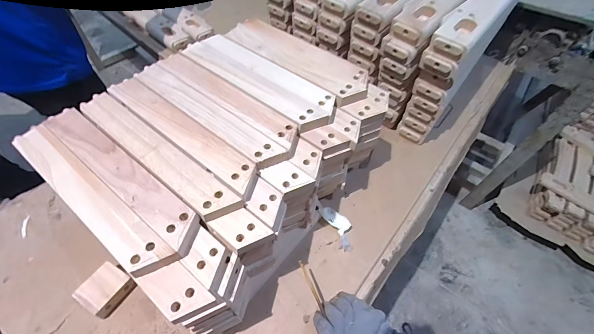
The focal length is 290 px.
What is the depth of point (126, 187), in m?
0.360
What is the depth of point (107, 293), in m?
0.433
